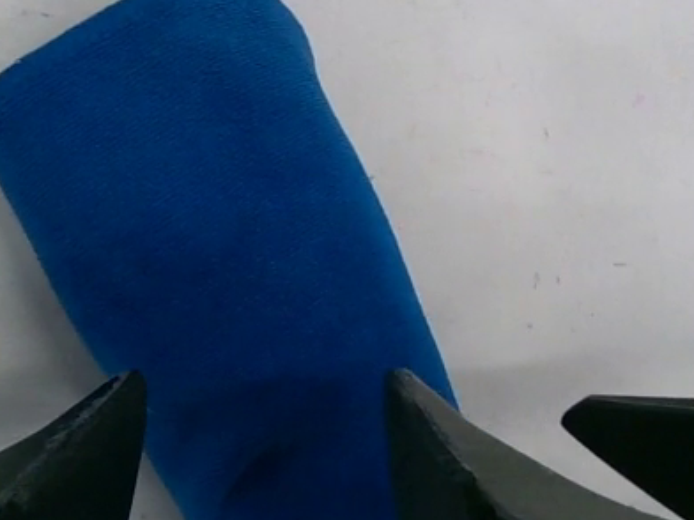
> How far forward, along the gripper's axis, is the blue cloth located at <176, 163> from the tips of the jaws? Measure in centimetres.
5.1 cm
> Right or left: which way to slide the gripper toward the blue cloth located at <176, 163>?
left
